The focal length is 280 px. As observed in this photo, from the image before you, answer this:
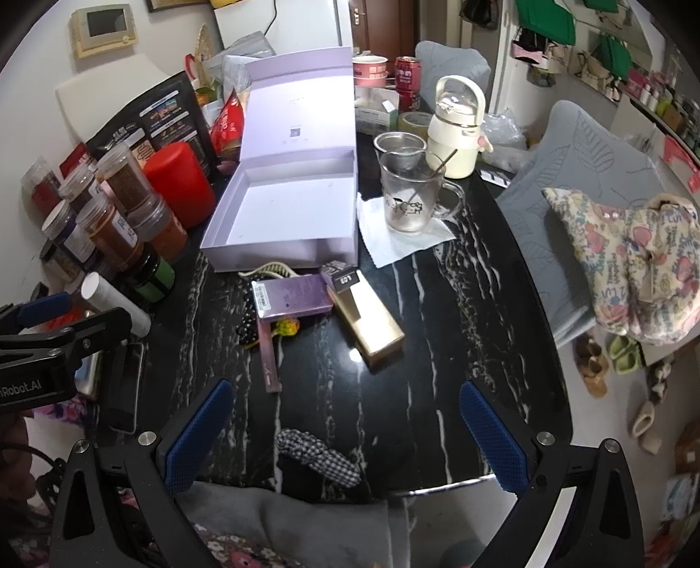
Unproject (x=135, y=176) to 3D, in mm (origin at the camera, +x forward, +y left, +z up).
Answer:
(292, 315, 165)

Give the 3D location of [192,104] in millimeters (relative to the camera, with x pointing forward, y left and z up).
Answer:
(383, 301, 353)

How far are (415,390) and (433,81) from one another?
2.959ft

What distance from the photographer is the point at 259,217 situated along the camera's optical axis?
443 mm

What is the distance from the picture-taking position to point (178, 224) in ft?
1.296

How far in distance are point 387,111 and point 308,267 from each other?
1.307 ft

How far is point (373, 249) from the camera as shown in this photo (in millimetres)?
386

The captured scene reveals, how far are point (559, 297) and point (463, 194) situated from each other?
29.9 cm

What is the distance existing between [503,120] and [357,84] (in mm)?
1687

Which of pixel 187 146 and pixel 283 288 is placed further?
pixel 187 146

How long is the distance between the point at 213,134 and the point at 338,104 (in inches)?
11.29

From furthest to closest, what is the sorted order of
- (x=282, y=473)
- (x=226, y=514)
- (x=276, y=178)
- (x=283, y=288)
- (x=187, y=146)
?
(x=276, y=178), (x=187, y=146), (x=283, y=288), (x=282, y=473), (x=226, y=514)

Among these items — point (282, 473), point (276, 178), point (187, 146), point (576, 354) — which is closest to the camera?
point (282, 473)

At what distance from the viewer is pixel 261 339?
30.7 cm

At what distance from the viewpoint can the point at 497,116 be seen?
1542mm

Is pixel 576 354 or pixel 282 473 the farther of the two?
pixel 576 354

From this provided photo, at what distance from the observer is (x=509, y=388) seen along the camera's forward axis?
0.269 metres

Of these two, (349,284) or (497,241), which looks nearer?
(349,284)

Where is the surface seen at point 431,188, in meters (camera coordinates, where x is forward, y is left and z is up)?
(0.323, -0.102, 0.121)

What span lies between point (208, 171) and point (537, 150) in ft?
2.414

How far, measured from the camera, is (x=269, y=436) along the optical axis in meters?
0.264

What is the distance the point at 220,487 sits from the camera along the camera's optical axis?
0.704 feet

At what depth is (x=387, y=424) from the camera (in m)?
0.264
